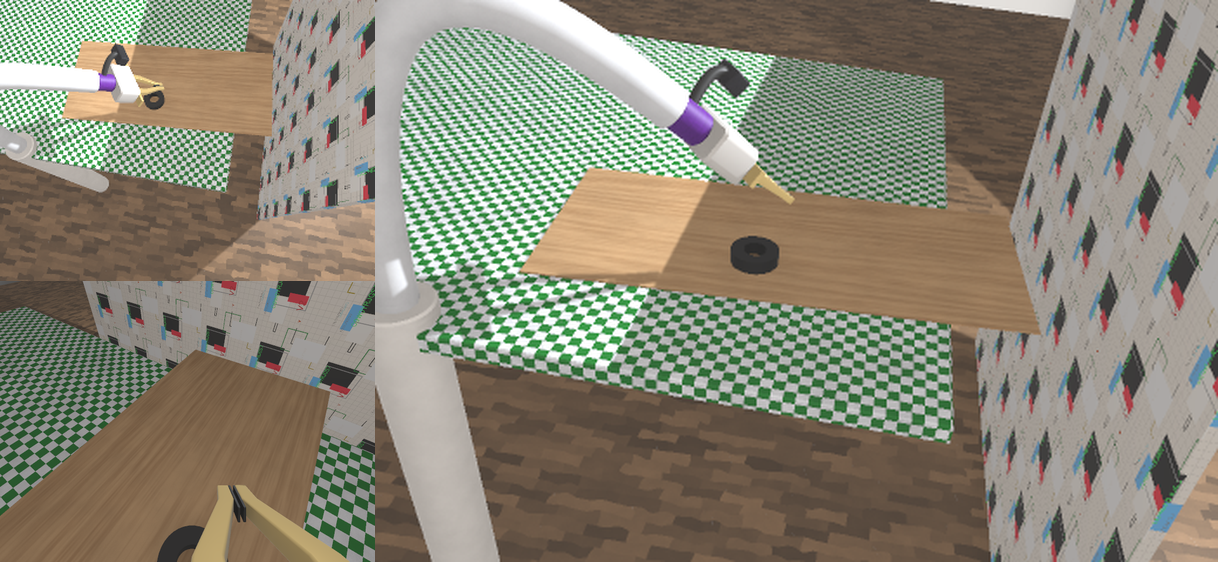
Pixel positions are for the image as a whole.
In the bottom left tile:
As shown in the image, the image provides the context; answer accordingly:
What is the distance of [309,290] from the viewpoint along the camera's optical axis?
0.425 metres

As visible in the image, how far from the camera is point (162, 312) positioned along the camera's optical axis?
671 millimetres

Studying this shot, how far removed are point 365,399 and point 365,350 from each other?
120 millimetres

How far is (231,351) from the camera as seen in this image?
2.007ft

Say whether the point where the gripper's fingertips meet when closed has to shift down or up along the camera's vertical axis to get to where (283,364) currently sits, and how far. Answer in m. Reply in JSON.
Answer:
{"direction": "up", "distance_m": 0.200}

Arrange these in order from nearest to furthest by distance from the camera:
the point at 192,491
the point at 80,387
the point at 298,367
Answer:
the point at 192,491, the point at 80,387, the point at 298,367

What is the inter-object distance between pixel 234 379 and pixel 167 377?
137 mm

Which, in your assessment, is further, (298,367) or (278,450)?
(298,367)

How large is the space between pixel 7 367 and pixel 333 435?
82.3 centimetres

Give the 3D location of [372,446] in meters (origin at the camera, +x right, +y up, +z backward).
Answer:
(0.482, -0.065, -0.541)

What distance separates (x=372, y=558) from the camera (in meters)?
0.217

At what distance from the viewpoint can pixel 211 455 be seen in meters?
0.297

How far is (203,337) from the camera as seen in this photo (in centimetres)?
63.9

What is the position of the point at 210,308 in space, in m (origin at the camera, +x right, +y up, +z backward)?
(0.064, 0.311, -0.569)

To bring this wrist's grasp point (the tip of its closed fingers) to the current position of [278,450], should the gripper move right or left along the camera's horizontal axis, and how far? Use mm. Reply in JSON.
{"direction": "right", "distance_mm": 101}

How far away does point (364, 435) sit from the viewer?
535 millimetres

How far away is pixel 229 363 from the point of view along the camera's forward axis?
462mm

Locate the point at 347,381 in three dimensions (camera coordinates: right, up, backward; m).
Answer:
(0.374, 0.094, -0.484)

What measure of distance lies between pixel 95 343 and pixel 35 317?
278 millimetres

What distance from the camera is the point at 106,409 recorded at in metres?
0.359

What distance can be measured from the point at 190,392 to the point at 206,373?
0.227ft

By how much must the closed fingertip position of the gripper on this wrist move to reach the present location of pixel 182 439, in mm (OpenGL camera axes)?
(-39, 22, -165)

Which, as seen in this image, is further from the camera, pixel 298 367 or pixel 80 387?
pixel 298 367

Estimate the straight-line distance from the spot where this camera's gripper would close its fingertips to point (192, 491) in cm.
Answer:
11.9

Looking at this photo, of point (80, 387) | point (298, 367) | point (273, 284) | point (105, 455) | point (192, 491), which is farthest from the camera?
point (298, 367)

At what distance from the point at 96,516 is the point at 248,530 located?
172 mm

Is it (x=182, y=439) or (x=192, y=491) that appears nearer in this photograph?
(x=192, y=491)
